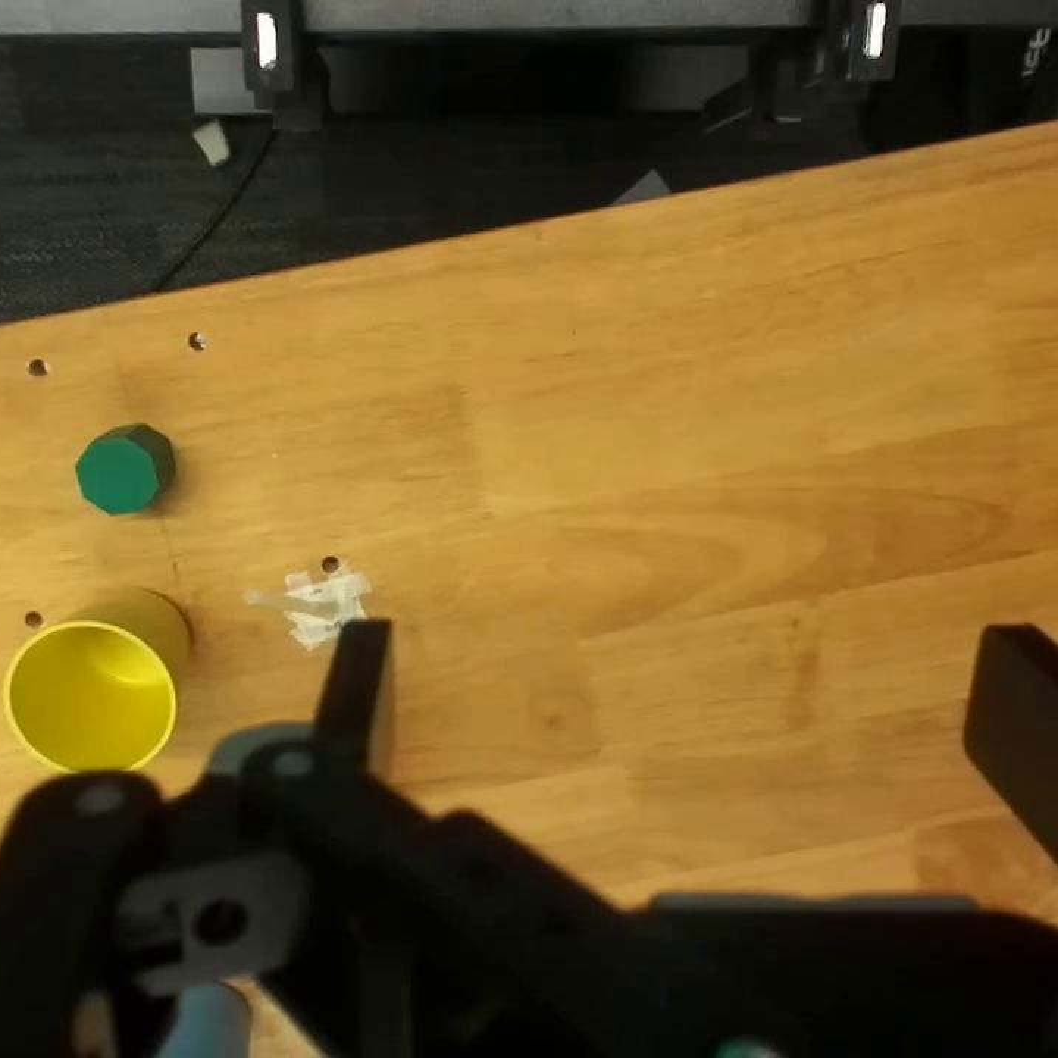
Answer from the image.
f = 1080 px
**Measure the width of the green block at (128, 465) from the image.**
4.6 cm

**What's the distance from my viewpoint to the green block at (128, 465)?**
51.1 cm

